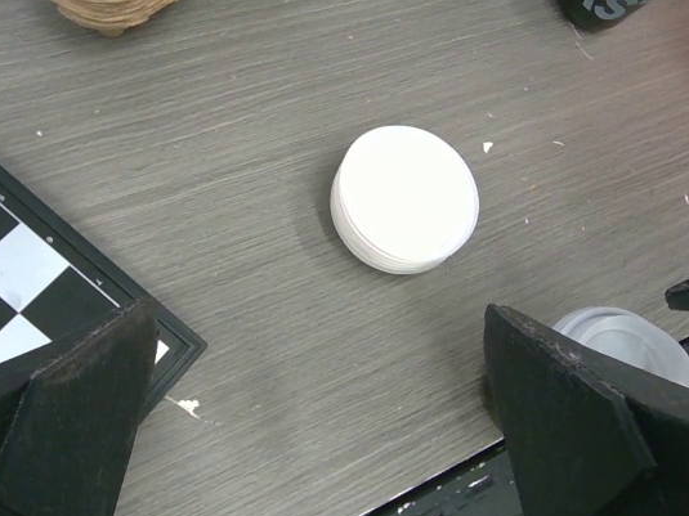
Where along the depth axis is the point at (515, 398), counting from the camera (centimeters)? 12.7 cm
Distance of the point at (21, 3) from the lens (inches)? 13.7 in
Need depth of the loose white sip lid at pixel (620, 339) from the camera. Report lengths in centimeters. 29.3 cm
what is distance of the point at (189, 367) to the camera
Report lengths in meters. 0.310 m
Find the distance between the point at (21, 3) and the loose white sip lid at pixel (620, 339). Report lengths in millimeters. 412 mm
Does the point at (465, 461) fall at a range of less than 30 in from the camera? Yes
